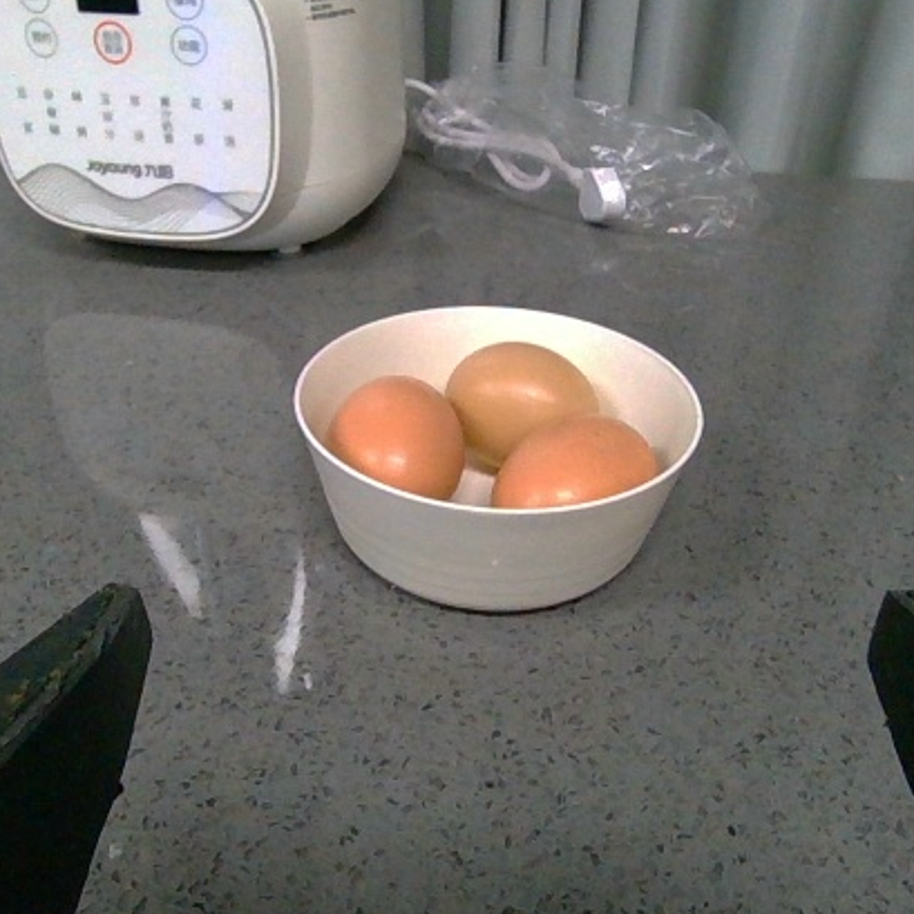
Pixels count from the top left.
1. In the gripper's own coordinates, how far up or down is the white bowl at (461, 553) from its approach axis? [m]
Down 0.08 m.
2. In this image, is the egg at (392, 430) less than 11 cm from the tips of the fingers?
no
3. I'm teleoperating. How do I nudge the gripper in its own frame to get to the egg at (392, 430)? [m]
Left 0.02 m, down 0.06 m, forward 0.15 m.
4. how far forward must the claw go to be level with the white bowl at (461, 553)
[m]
0.10 m.
